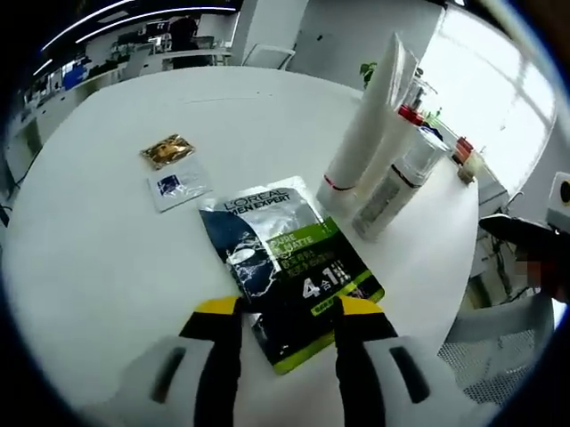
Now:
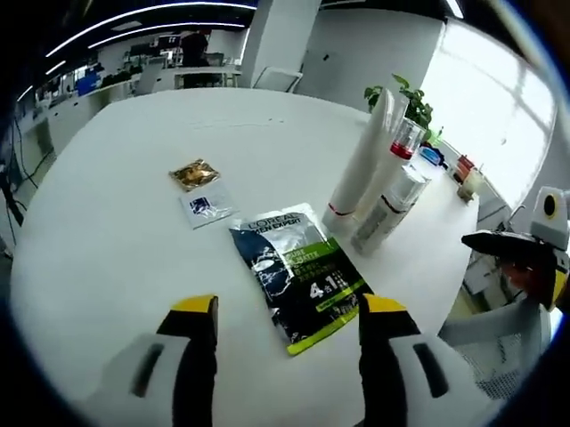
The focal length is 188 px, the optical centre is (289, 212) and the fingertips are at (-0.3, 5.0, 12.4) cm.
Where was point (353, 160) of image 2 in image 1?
[355, 124]
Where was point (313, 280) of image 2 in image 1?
[307, 274]
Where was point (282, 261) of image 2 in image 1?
[266, 250]
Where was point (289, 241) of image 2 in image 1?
[274, 224]
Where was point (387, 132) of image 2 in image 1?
[395, 93]
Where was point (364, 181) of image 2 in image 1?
[367, 151]
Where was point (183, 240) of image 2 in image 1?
[149, 226]
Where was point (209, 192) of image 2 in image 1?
[180, 170]
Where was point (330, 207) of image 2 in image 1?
[327, 181]
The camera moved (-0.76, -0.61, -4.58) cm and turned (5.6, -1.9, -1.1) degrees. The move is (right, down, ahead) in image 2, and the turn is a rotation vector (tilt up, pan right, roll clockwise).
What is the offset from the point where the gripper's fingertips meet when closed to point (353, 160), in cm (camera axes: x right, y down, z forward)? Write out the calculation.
Match in image 1: (355, 124)
Lens distortion: too large to triangulate
Estimated depth: about 18.4 cm
Right of the camera: about 6.7 cm
Down from the camera: about -5.5 cm
Offset = (right, down, depth) - fingertips = (6.7, -5.5, 18.4) - (-0.3, 5.0, 12.4) = (7.0, -10.5, 6.0) cm
If I closed now, would that point be between the fingertips? no
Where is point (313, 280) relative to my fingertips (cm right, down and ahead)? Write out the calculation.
Match in image 1: (307, 274)
Lens distortion: too large to triangulate
Estimated depth: about 18.5 cm
Right of the camera: about 2.6 cm
Down from the camera: about 7.0 cm
Offset = (right, down, depth) - fingertips = (2.6, 7.0, 18.5) - (-0.3, 5.0, 12.4) = (2.9, 2.0, 6.1) cm
If I closed now, would that point be between the fingertips? no
